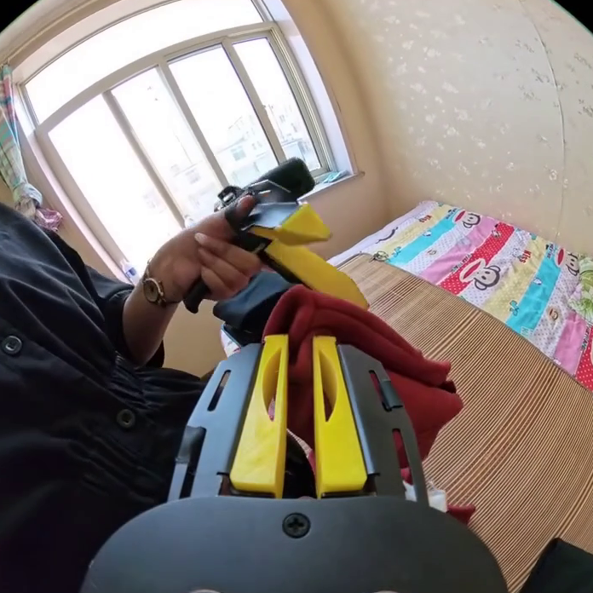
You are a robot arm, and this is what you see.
Query: How far does the camera sit from point (109, 199), in feet?
Result: 4.1
Query: please estimate depth for point (375, 304)
Measure in feet.
Result: 3.2
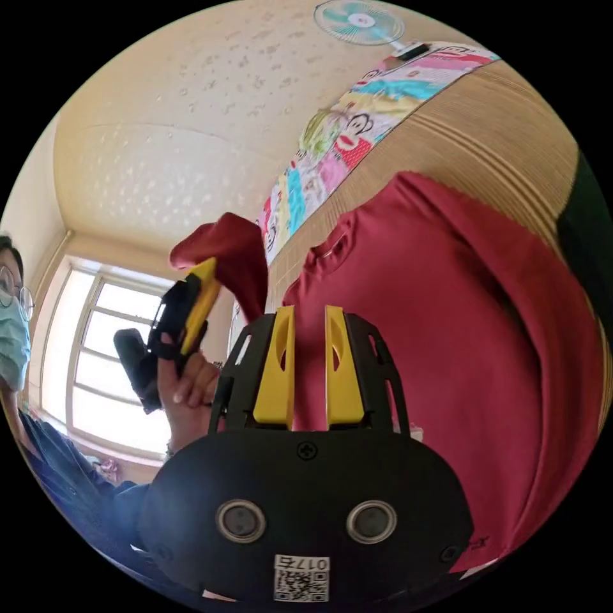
Query: How far does the camera sit from point (147, 310), in feet?
Result: 4.9
Query: please estimate depth for point (168, 204)
Measure in feet.
Result: 3.6
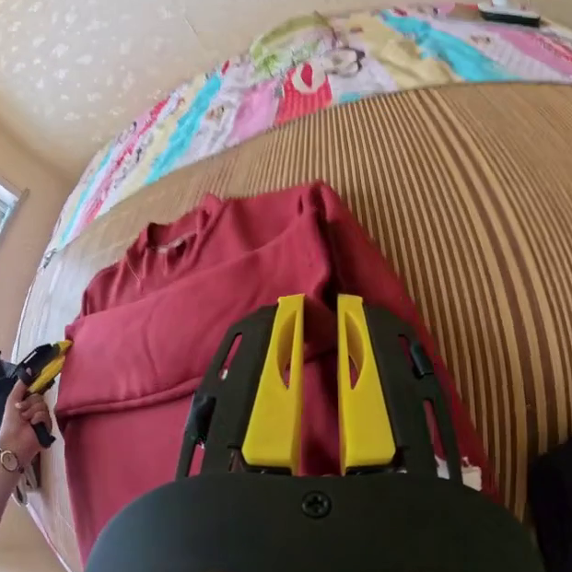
Query: How far does the camera sit from point (431, 93), in feet?
Result: 0.8
Query: please estimate depth for point (368, 87)
Measure in feet.
Result: 1.0
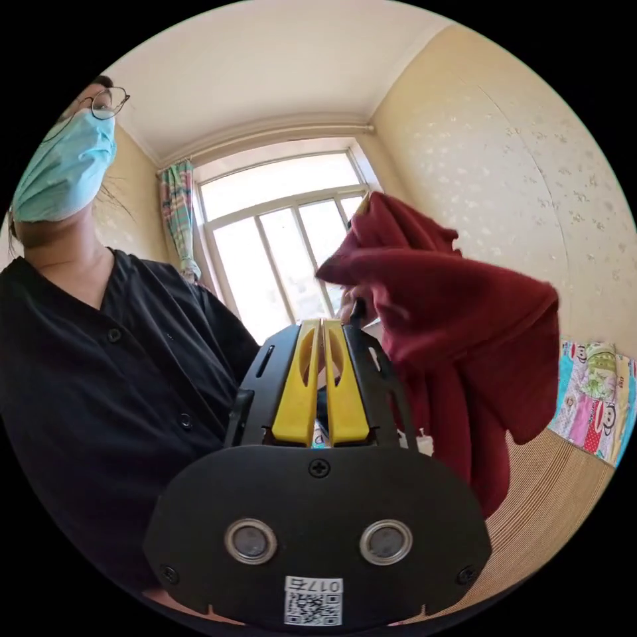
Query: How far does the camera sit from point (269, 226), in feet?
Result: 5.5
Query: please estimate depth for point (350, 200)
Measure in feet.
Result: 5.7
